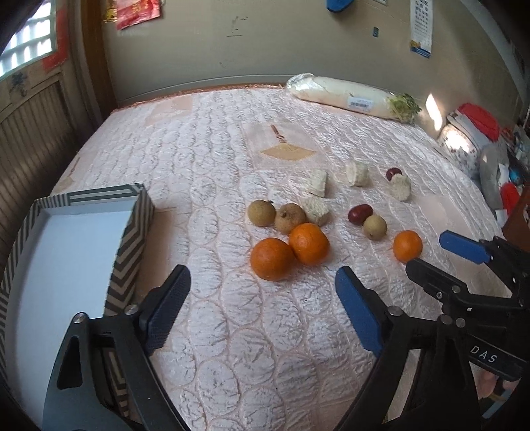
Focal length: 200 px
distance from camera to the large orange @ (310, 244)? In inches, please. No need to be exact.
6 in.
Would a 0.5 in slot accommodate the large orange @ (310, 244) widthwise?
No.
